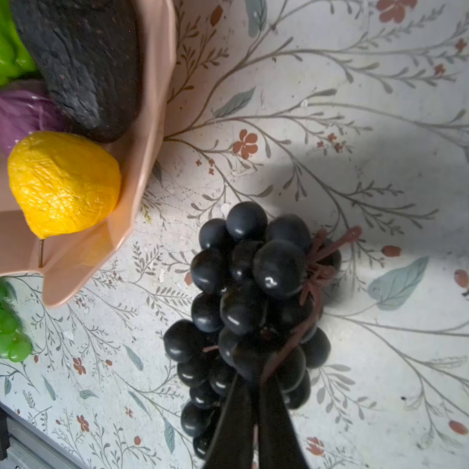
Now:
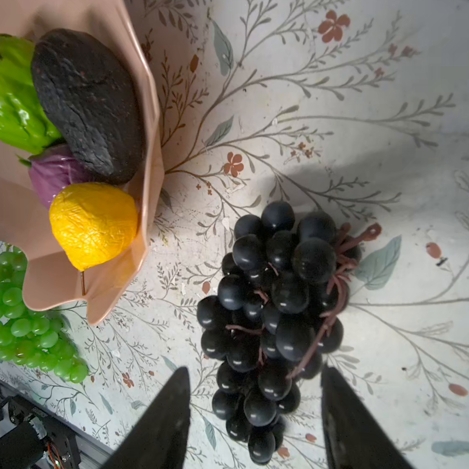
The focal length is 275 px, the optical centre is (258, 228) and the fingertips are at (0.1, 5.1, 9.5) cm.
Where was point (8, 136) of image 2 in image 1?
out of view
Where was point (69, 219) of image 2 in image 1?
[35, 174]
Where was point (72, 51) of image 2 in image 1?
out of view
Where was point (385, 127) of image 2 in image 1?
[434, 133]
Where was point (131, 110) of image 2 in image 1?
[131, 55]
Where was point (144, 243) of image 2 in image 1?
[130, 218]
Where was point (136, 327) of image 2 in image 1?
[98, 310]
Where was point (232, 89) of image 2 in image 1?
[258, 55]
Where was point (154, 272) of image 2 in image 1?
[129, 252]
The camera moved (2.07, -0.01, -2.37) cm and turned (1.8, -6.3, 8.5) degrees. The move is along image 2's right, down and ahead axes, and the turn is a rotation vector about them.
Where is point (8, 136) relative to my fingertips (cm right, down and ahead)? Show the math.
Same point in image 1: out of view, so can't triangulate
Estimated depth ≈ 19.8 cm
Right of the camera ≈ -18.0 cm
Down from the camera ≈ -6.2 cm
Offset = (right, down, depth) − fingertips = (-18.0, -6.2, 19.8) − (0.1, 5.1, 9.5) = (-18.1, -11.3, 10.3) cm
Would closing now pinch that exact spot? no
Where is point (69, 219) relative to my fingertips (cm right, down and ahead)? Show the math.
Same point in image 1: (35, 174)
Lens distortion: small
Corrected for the turn = (35, 174) rotated by (-1.8, 6.3, -8.5) degrees = (77, 215)
Disparity in x = 77 − 69 = 8 px, too small to triangulate
Estimated depth ≈ 16.9 cm
Right of the camera = (x − centre x) × depth / focal length = (69 − 258) × 16.9 / 275 = -11.6 cm
Down from the camera = (y − centre y) × depth / focal length = (219 − 228) × 16.9 / 275 = -0.6 cm
Offset = (right, down, depth) − fingertips = (-11.6, -0.6, 16.9) − (0.1, 5.1, 9.5) = (-11.7, -5.7, 7.4) cm
Would closing now pinch that exact spot? no
